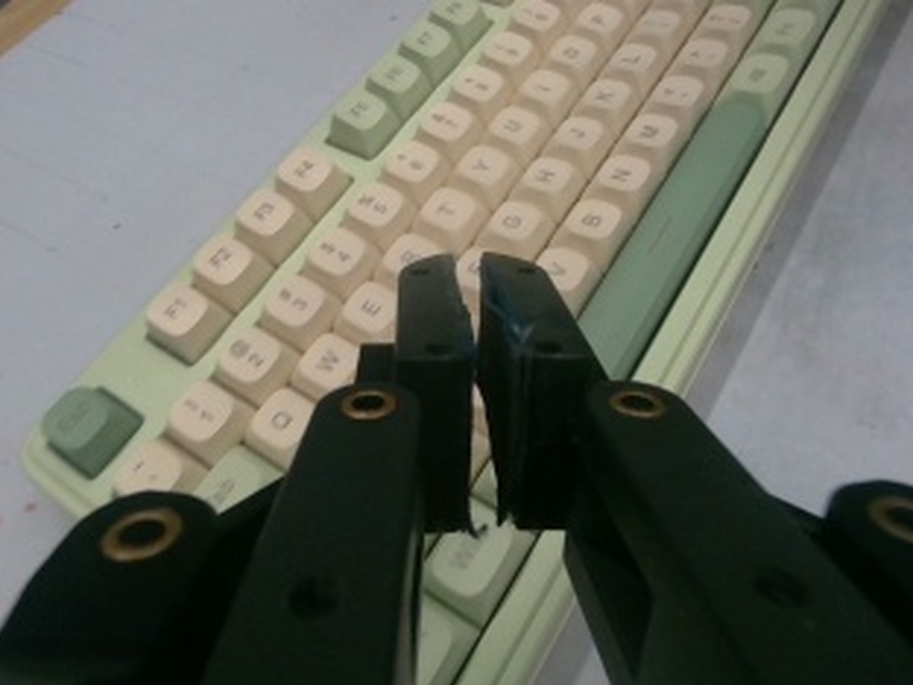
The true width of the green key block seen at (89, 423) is 19 millimetres.
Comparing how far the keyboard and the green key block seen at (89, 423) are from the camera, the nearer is the green key block.
